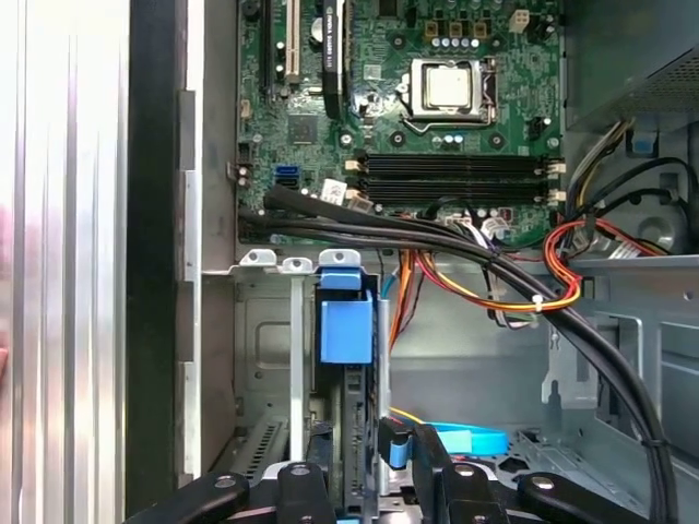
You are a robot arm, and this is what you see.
What distance separates point <189, 111> from the camera? Report lengths in inches. Digits only.
=> 6.7
Say the depth of point <201, 431>. Report lengths in inches. Digits only.
=> 6.8
Compute the depth of the disk near <355, 438> in camera coordinates. Report lengths in inches. Digits only.
=> 7.3
